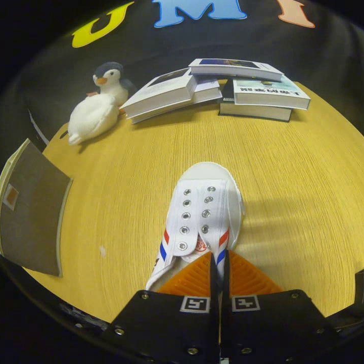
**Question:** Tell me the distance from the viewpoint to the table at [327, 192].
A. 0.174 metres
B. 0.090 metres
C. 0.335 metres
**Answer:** A

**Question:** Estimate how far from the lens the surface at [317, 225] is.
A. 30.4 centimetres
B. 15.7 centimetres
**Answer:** B

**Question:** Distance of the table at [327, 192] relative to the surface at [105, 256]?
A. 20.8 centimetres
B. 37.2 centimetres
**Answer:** B

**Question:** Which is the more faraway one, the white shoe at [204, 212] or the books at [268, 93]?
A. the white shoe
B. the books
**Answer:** B

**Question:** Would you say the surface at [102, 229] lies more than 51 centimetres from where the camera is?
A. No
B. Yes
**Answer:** A

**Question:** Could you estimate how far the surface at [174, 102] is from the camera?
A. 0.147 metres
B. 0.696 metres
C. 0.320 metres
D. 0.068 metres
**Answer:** C

